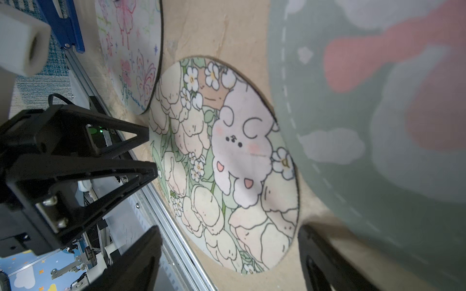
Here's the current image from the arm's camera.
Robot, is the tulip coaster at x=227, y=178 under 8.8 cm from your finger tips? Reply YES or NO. YES
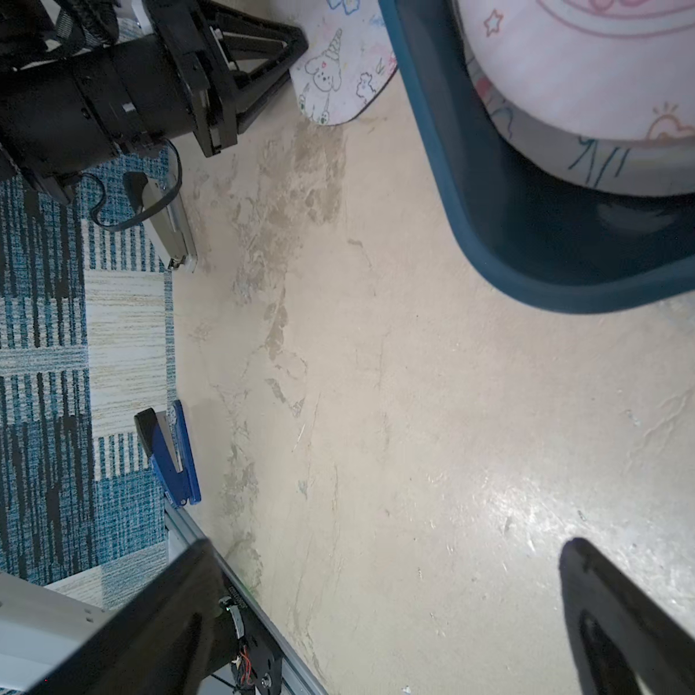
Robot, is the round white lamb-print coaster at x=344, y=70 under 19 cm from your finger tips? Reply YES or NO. NO
